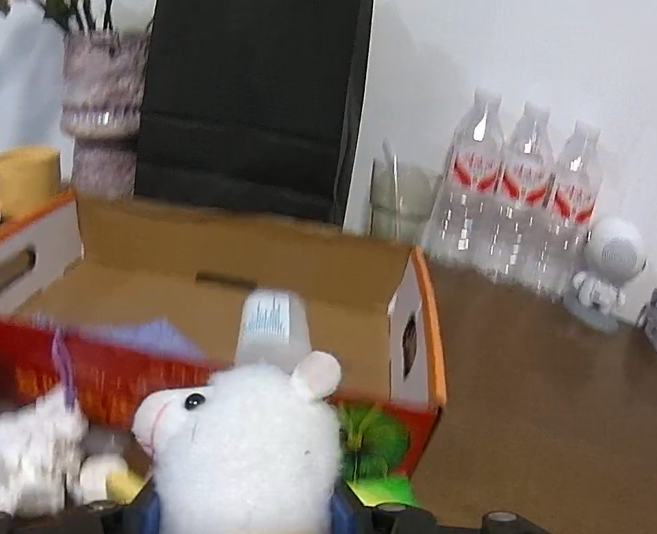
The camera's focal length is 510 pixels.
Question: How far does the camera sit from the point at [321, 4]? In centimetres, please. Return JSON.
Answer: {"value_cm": 49.9}

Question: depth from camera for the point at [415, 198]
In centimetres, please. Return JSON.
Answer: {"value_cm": 62.7}

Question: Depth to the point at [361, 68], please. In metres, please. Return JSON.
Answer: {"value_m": 0.570}

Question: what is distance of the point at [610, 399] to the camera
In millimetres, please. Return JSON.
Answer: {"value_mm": 423}

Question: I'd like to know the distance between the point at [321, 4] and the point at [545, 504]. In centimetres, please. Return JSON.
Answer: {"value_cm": 50.2}

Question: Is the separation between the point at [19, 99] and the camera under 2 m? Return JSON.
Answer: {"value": true}

